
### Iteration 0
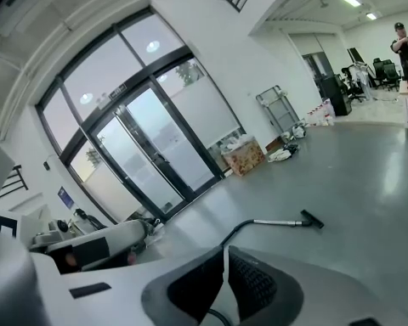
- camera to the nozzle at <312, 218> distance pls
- 2.3 feet

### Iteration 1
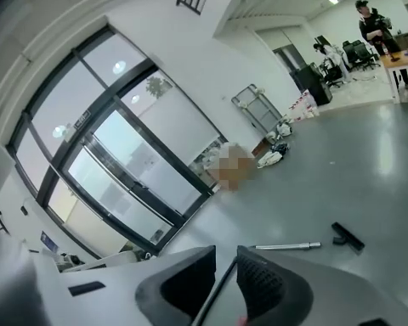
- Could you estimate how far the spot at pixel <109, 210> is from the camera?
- 6.4 feet

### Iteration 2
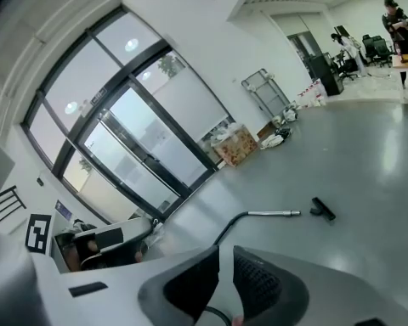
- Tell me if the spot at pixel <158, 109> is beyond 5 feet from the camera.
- Yes
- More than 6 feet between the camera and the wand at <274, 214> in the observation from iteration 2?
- No
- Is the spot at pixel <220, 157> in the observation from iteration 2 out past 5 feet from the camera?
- Yes
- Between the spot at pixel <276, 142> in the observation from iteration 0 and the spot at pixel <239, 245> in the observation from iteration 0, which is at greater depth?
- The spot at pixel <276, 142> in the observation from iteration 0
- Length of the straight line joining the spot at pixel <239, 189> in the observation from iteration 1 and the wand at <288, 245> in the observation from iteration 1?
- 3.8 feet
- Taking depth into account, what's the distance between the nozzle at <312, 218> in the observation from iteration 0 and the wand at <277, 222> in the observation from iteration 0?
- 1.0 feet
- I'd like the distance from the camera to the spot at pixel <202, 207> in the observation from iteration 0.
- 6.9 feet
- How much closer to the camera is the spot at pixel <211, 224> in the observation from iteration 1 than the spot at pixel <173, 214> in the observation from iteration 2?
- 3.0 feet
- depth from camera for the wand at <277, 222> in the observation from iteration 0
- 3.0 feet
